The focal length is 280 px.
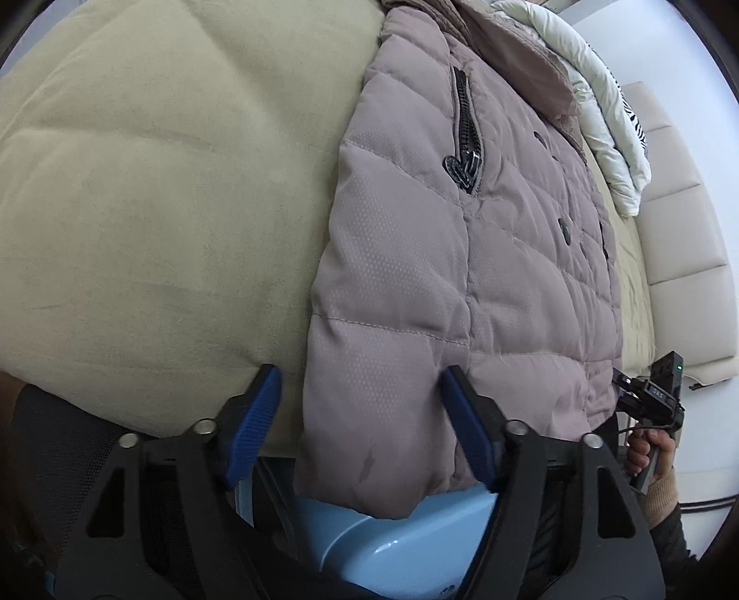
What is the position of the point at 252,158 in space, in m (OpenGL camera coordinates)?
(-0.054, 0.068, -0.110)

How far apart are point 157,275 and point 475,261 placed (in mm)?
161

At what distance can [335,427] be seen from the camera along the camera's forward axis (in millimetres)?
102

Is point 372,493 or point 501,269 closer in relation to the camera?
point 372,493

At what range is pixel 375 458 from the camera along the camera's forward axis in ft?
0.350

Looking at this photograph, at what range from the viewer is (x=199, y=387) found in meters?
0.095

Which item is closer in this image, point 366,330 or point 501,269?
point 366,330

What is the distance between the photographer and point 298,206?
0.400ft

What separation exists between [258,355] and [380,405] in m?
0.054

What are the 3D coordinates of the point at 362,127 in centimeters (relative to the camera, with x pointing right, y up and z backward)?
(-0.3, 9.0, -12.3)

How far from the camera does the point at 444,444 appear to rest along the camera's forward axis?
12.1 centimetres

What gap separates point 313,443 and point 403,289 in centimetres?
7.4

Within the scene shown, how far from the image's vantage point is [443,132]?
15.7cm

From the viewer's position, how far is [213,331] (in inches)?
4.00

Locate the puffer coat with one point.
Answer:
[462, 259]

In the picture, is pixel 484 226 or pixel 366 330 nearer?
pixel 366 330

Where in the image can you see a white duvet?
(605, 116)

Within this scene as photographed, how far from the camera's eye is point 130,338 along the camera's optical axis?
80 mm

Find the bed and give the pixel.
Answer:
(139,185)

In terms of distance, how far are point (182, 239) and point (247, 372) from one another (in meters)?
0.061
